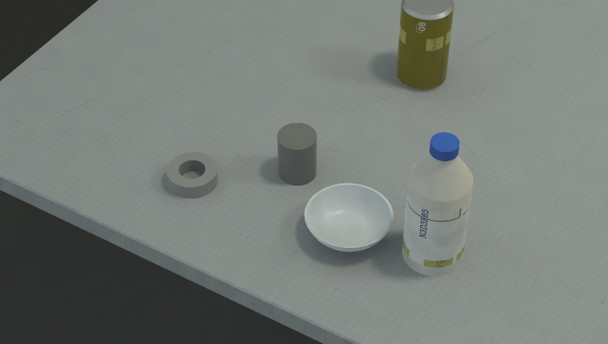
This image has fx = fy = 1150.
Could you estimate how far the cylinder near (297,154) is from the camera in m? 1.35 meters
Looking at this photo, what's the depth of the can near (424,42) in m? 1.45 meters
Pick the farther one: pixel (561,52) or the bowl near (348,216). Pixel (561,52)
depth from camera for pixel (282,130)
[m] 1.36 meters
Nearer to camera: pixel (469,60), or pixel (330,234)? Pixel (330,234)
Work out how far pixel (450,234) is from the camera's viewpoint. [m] 1.24 meters
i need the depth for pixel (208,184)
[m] 1.36 meters
